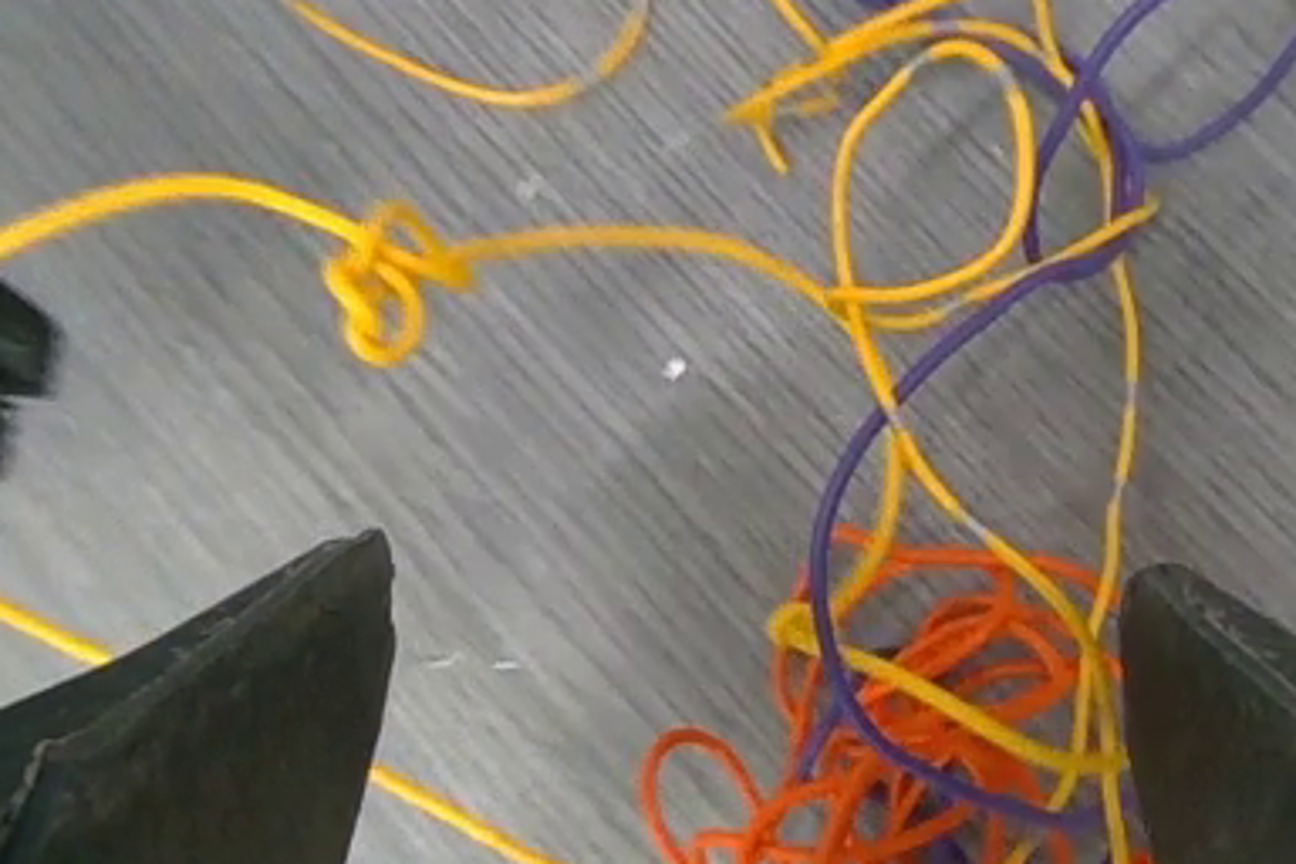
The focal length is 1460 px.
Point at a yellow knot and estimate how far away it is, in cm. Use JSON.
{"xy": [396, 261], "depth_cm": 21.5}
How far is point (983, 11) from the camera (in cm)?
19.9
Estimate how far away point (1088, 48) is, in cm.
19.6
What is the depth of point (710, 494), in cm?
20.6
